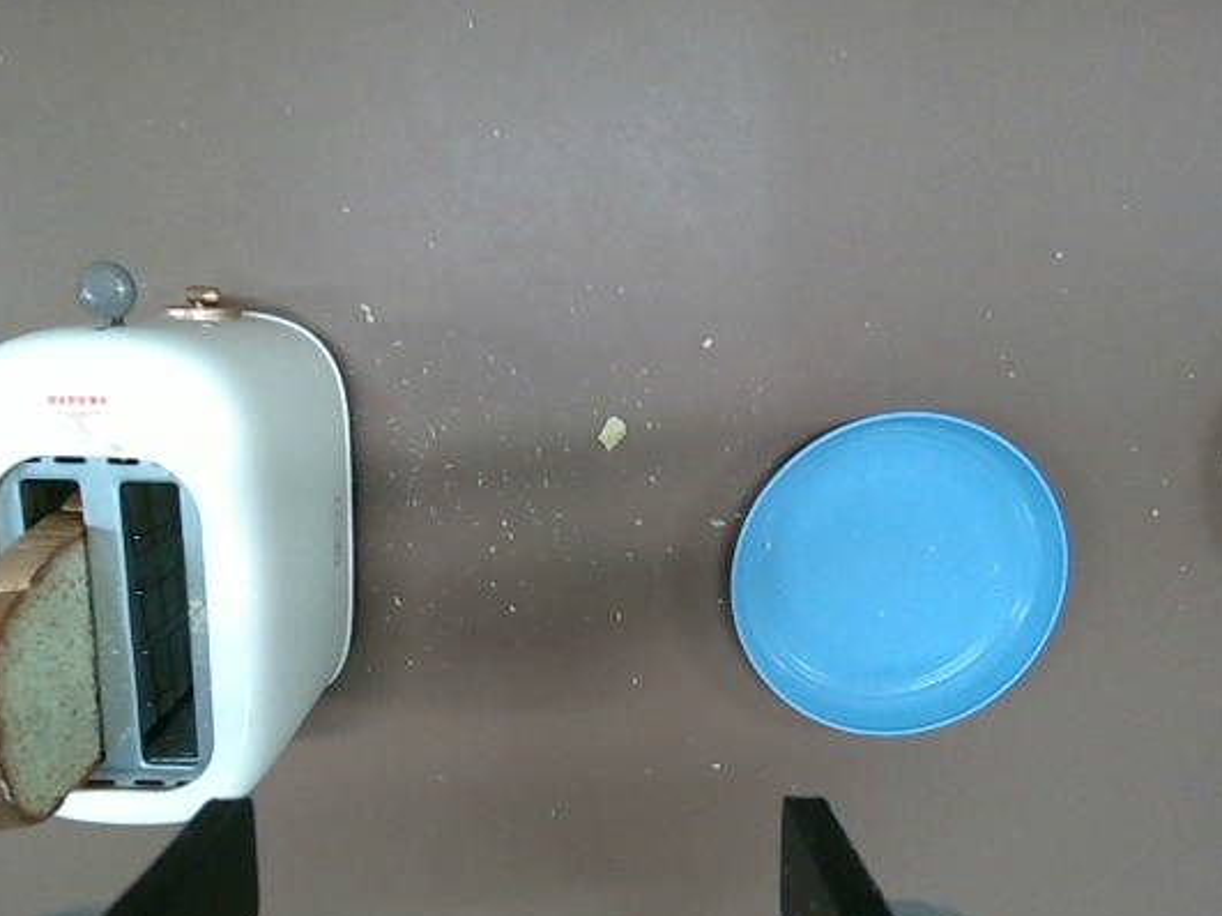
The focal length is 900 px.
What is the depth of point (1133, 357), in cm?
51.8
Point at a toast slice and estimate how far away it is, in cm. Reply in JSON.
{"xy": [14, 643], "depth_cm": 32.3}
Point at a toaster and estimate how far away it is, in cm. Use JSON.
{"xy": [194, 422], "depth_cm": 36.2}
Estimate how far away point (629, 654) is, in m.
0.554
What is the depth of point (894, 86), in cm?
48.5
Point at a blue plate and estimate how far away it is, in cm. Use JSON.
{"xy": [900, 555], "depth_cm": 53.7}
